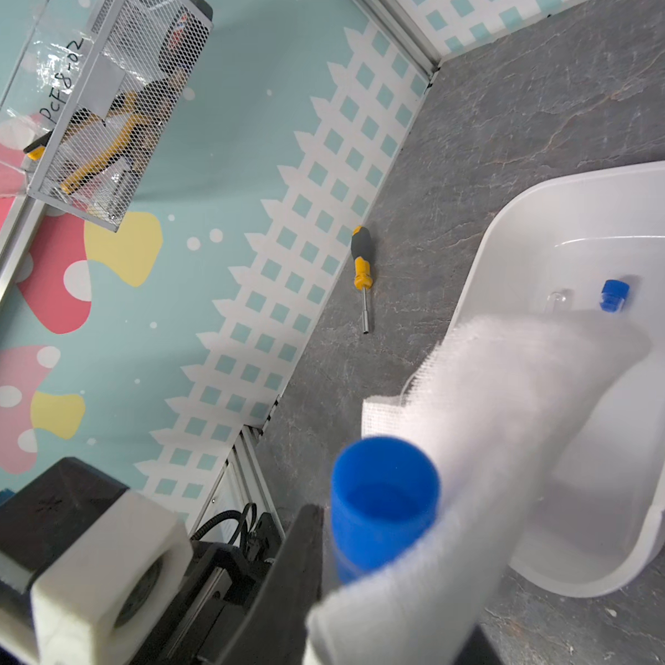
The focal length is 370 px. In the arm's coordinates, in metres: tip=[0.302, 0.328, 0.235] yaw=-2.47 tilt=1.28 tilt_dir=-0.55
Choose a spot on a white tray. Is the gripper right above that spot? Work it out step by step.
White tray: pixel (654, 225)
Spot straight below the gripper: (608, 581)
Gap right in the image ≈ 0.091 m
Gap up in the image ≈ 0.197 m
Image right, in the arm's axes = (cos(yaw), sin(yaw)) = (cos(-2.47), sin(-2.47)) = (-0.783, -0.622)
Image up, in the arm's axes = (-sin(yaw), cos(yaw)) = (0.622, -0.783)
Move = gap right × image right + gap up × image up = 0.091 × (-0.783, -0.622) + 0.197 × (0.622, -0.783) = (0.051, -0.211) m
Goal = tip + move = (0.302, 0.328) + (0.051, -0.211) = (0.353, 0.117) m
Length of the move = √(0.051² + (-0.211)²) = 0.217 m
Lined up (within 0.02 m)? 0.217 ≥ 0.02, so no
